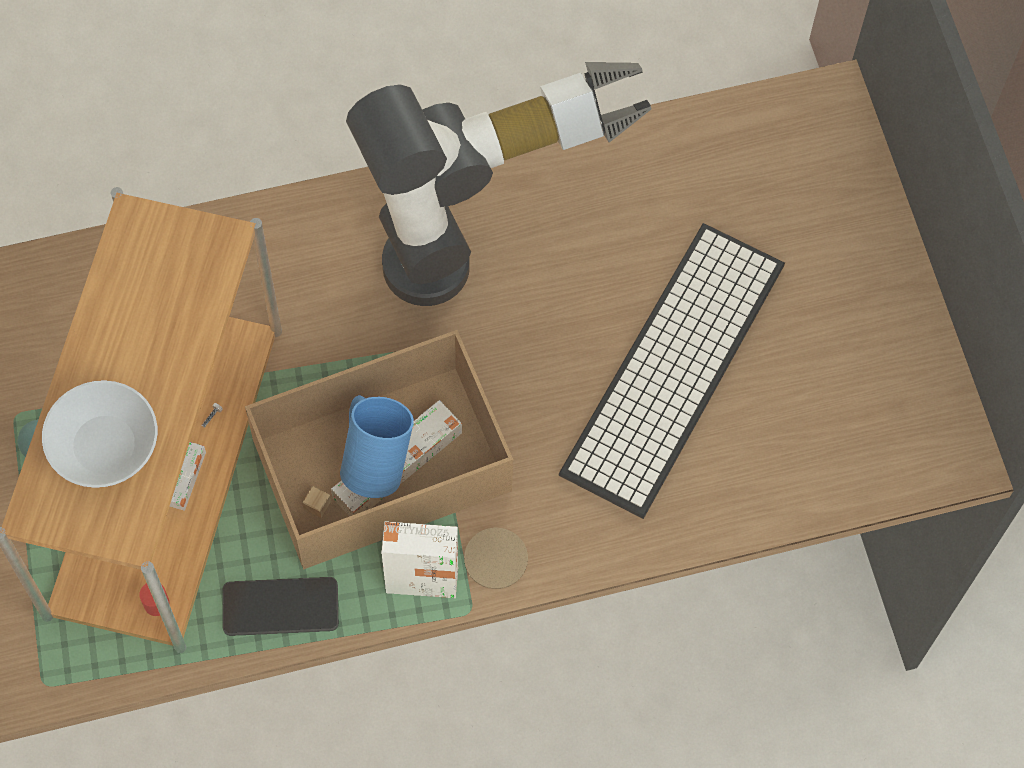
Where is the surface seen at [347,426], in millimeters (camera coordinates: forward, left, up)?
(3124, 225, -58)

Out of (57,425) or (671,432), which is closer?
(57,425)

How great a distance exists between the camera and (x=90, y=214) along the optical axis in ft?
13.81

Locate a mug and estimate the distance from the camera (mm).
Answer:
(376, 446), 2944 mm

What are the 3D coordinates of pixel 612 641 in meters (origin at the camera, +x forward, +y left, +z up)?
(3.907, -0.172, -0.440)

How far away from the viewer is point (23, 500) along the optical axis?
8.945 ft

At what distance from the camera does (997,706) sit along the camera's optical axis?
3873mm

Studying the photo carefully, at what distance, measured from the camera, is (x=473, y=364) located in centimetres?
316.8

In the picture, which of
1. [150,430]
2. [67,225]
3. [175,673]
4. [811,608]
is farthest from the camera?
[67,225]

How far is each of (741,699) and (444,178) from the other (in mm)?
1307

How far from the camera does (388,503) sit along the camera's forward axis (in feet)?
9.70

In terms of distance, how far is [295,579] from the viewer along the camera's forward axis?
3032mm

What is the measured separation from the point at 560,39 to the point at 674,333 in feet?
4.40

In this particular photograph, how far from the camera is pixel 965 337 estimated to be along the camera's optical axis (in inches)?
124.49

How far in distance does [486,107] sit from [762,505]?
145.0 cm

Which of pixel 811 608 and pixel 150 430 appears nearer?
pixel 150 430

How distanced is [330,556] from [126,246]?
50.2cm

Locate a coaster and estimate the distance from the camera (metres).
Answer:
(496, 558), 3.052 metres

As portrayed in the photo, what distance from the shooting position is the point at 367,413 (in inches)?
118.34
